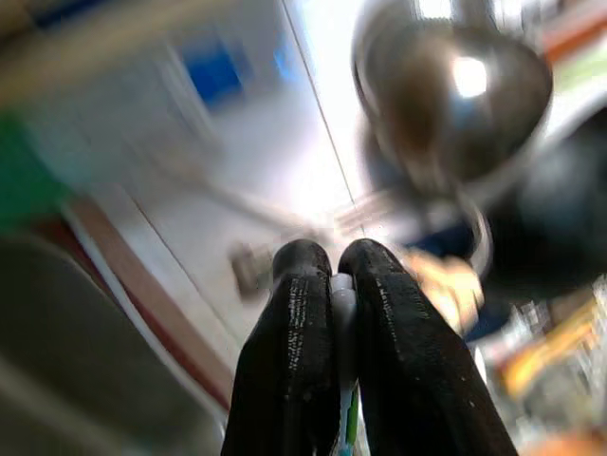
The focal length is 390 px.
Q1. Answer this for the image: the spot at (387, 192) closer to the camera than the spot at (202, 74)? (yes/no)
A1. No.

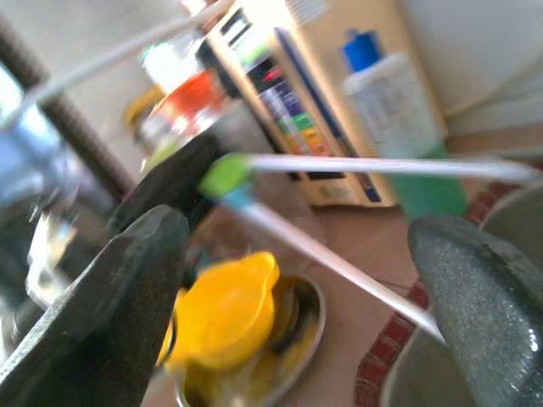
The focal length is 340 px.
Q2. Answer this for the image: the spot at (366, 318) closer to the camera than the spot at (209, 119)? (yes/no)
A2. Yes.

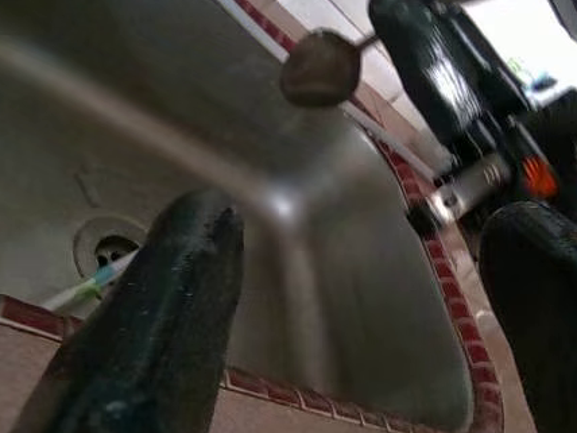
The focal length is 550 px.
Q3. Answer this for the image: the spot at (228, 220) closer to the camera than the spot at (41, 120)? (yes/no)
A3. Yes.

